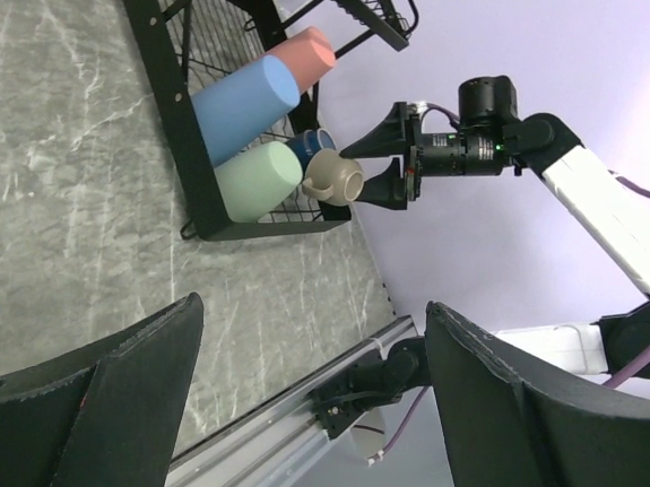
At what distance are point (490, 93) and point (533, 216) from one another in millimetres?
313

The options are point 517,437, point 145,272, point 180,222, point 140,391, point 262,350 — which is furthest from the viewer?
point 262,350

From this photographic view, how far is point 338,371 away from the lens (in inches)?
24.99

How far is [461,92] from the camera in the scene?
22.74 inches

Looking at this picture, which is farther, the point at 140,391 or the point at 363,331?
the point at 363,331

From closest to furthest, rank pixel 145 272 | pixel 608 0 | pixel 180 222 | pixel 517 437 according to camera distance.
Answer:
pixel 517 437 < pixel 145 272 < pixel 180 222 < pixel 608 0

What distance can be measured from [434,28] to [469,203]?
1.104 ft

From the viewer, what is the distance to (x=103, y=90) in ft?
1.577

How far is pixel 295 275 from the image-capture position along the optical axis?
645 millimetres

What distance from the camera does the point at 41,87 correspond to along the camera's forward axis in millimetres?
422

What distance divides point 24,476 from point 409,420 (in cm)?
77.3

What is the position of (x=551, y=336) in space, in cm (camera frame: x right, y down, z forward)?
(25.4, 10.4, 48.7)

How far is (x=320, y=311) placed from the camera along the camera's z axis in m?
0.664

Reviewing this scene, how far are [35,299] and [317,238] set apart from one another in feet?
1.436

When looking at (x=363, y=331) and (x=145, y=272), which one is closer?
(x=145, y=272)

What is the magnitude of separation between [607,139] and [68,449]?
847 millimetres

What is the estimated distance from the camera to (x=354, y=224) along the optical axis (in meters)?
0.855

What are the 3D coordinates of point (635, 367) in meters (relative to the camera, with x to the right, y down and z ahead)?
(0.304, 0.121, 0.420)

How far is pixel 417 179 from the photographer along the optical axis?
55.7cm

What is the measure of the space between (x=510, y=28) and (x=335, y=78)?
13.80 inches

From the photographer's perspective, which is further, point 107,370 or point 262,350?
point 262,350

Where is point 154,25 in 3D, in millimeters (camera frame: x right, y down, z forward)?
(-189, -241, 494)

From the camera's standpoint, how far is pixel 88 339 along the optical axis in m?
0.374
